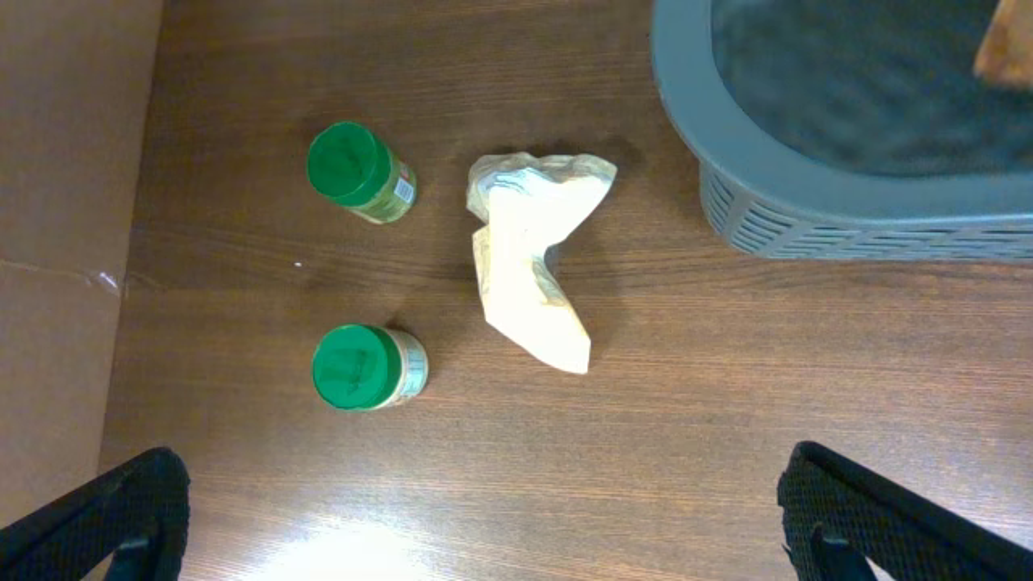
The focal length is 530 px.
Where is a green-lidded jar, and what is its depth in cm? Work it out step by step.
Location: (360, 175)
Edges: (319, 135), (401, 217)
Size in pixels = sqrt((401 - 319)**2 + (217 - 135)**2) = 116 px
True size ~ 9.9 cm
Depth = focal length * true size / size in pixels = 530 * 9.9 / 116 = 45.2 cm
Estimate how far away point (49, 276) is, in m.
0.494
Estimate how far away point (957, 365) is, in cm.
38.0
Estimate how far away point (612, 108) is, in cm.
47.0
